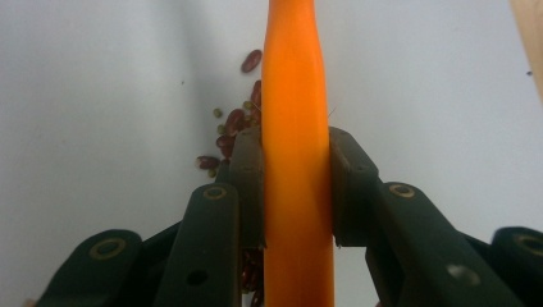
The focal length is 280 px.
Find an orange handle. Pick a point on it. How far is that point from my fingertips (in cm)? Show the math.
Where the fingertips would meet: at (293, 169), depth ≈ 11.2 cm
Orange handle: at (299, 252), depth ≈ 8.2 cm
Forward = object depth - fingertip depth = 8.2 - 11.2 = -3.0 cm
Right of the fingertips ≈ -0.1 cm
Down from the fingertips ≈ 2.3 cm
Total distance = √(forward² + right² + down²) = √((-3.0)² + (-0.1)² + 2.3²) = 3.8 cm
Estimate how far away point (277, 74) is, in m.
0.082
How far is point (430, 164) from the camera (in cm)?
19.5
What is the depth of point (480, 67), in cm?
22.4
